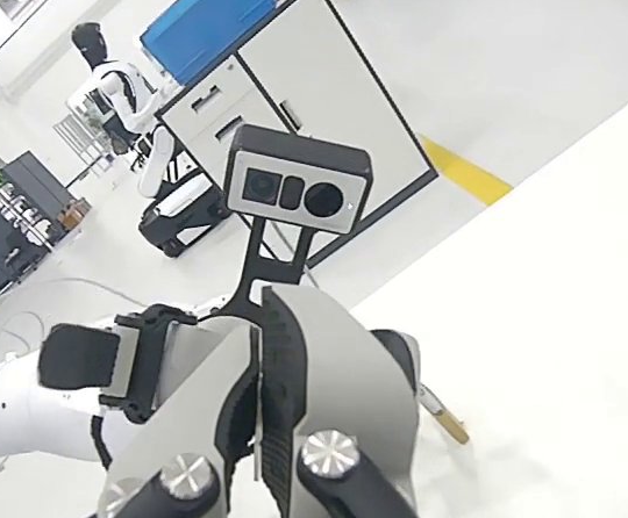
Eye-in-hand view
pixel x=454, y=302 range from camera: 1.7 ft.
farther one between pixel x=513, y=239 and pixel x=361, y=87: Pixel x=361, y=87.
viewer distance to pixel x=547, y=123: 7.4 ft.
camera range to pixel x=570, y=376: 1.3 ft.
depth of pixel x=9, y=307: 16.1 ft.
Euclidean pixel x=361, y=87–pixel x=513, y=239: 6.1 ft.
range to pixel x=315, y=24: 7.1 ft.
